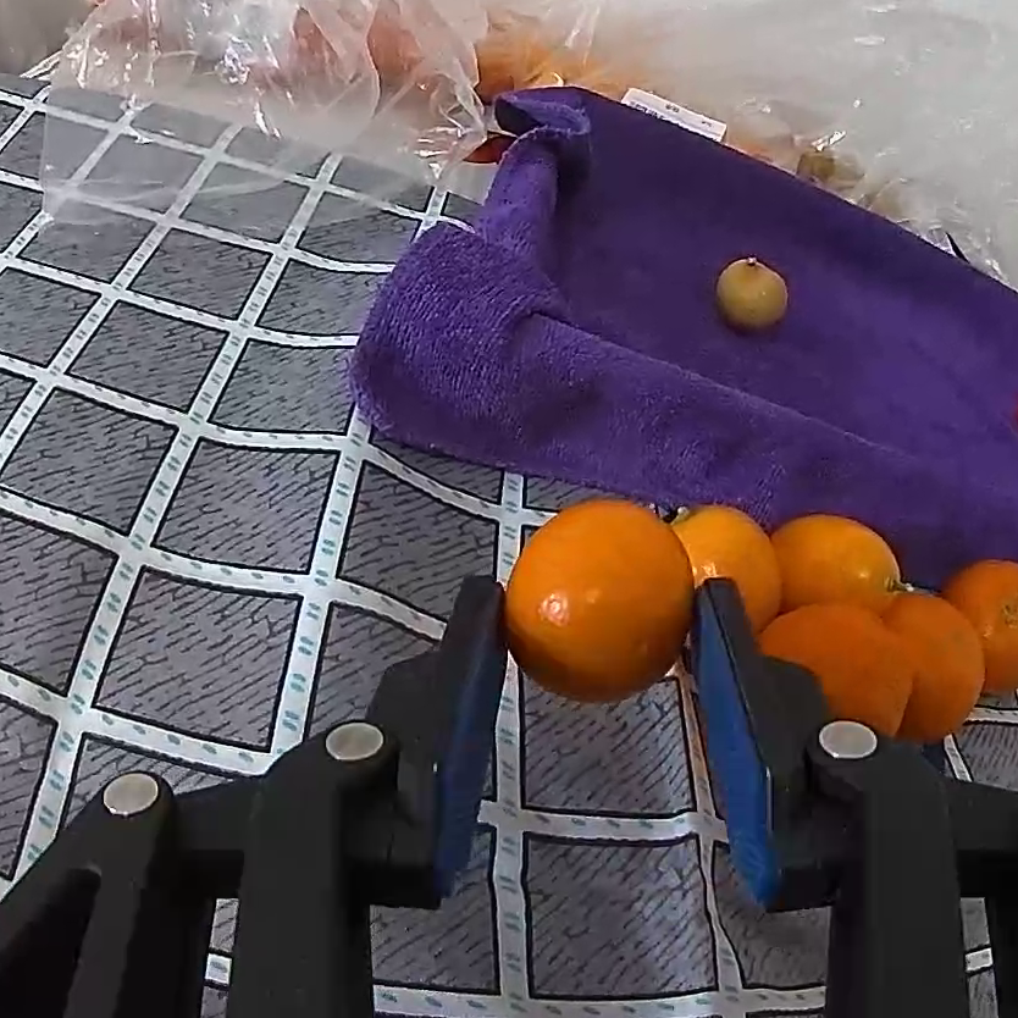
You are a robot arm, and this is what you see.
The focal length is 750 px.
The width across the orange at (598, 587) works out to 2.8 centimeters.
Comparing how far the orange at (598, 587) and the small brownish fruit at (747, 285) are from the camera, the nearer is the orange.
